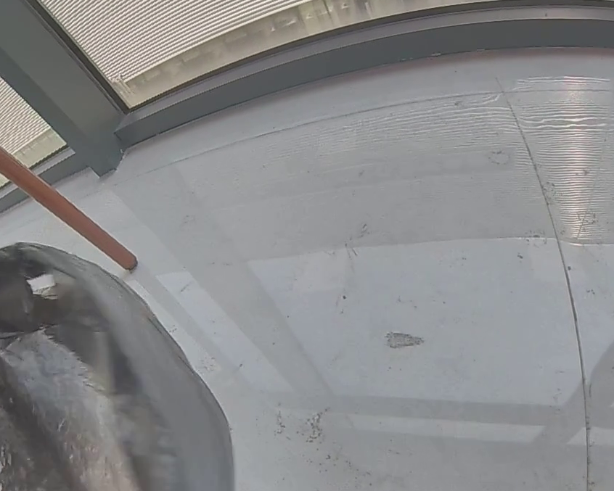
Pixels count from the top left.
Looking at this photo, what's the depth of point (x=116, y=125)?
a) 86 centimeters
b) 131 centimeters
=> a)
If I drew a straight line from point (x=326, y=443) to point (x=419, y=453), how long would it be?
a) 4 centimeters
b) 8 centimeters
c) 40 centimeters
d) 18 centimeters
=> b)
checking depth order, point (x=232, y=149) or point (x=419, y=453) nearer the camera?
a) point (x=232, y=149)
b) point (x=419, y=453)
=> b)
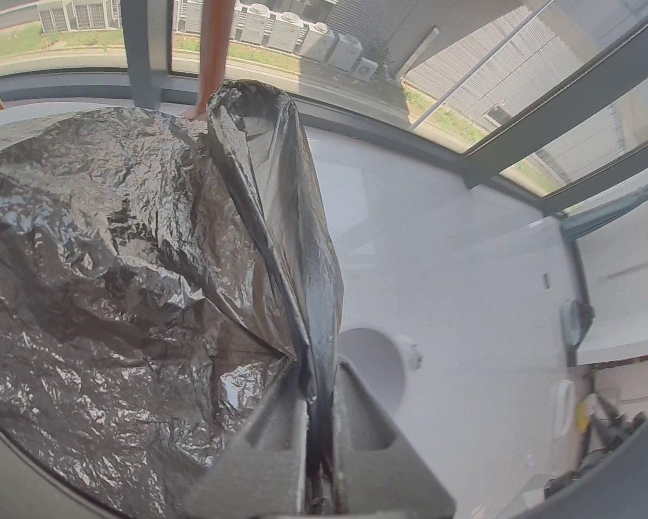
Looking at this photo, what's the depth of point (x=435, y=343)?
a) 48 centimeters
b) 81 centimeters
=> b)
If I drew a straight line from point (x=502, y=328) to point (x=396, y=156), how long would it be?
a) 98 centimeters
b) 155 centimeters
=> a)
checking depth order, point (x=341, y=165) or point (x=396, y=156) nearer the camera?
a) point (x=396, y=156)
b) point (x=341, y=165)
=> b)
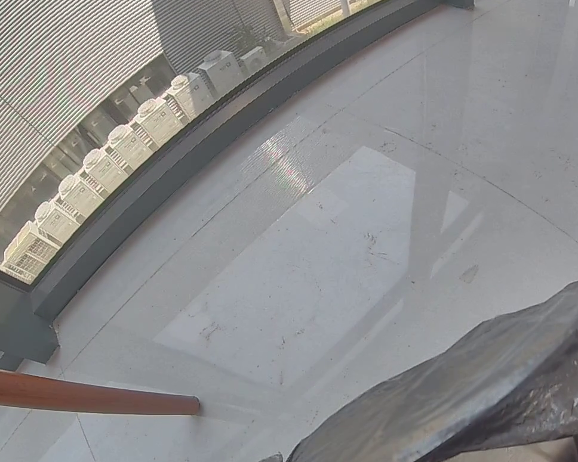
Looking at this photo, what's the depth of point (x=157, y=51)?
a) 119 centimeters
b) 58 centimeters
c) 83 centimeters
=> b)
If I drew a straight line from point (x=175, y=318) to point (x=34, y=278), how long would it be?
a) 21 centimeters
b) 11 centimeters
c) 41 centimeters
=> c)
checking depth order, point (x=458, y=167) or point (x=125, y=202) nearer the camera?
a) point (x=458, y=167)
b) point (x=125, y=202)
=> a)
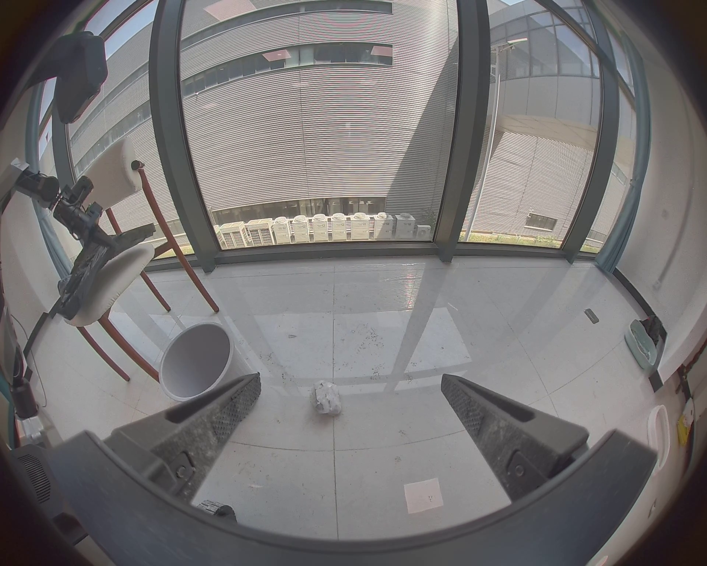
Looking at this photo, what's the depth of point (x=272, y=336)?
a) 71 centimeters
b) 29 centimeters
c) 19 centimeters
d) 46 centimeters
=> a)
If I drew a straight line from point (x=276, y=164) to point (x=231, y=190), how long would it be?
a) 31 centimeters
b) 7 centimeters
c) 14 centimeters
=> a)
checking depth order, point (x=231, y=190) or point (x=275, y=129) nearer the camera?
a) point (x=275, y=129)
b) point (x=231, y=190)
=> a)
